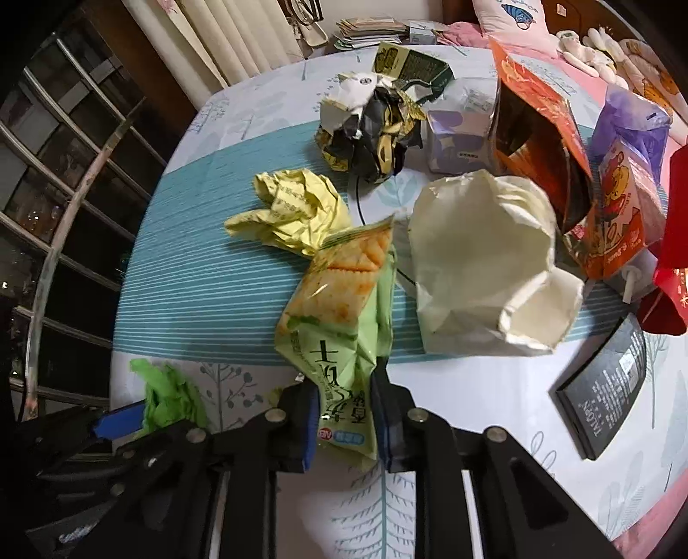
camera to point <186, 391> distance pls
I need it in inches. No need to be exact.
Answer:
6 inches.
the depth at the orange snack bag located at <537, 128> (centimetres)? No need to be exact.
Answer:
8 centimetres.
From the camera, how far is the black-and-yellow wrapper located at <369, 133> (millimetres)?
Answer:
141 millimetres.
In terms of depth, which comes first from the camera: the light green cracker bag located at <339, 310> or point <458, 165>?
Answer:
The light green cracker bag located at <339, 310>.
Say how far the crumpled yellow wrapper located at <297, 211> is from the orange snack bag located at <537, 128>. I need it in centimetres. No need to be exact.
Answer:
14 centimetres.
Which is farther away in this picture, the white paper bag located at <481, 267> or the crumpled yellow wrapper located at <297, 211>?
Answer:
The crumpled yellow wrapper.
